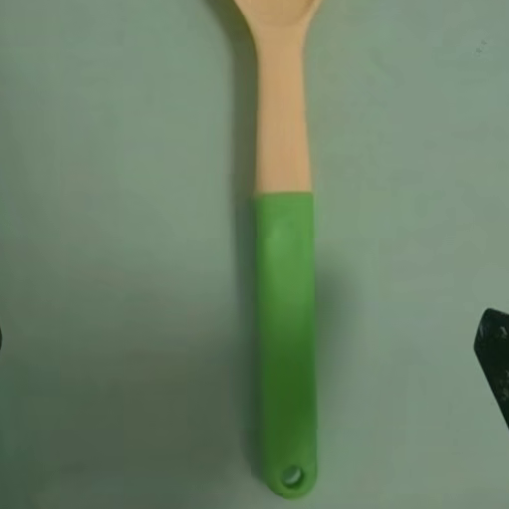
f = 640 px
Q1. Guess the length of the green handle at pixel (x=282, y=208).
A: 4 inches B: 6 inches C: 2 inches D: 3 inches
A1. D

